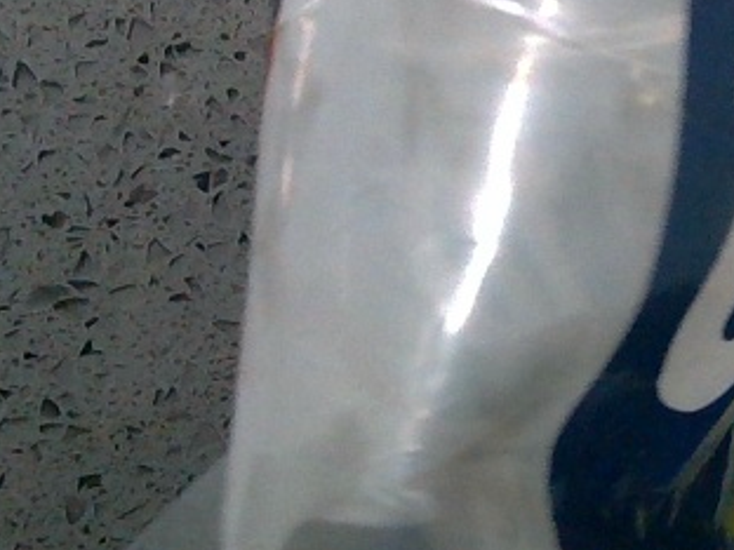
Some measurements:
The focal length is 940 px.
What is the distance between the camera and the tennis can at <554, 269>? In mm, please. around 69 millimetres
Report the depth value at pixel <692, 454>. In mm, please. around 75 millimetres
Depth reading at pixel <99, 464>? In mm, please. around 116 millimetres
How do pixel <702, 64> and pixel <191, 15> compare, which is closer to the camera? pixel <702, 64>
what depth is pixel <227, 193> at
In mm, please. around 122 millimetres
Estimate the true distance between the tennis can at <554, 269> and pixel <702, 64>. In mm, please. around 19 millimetres
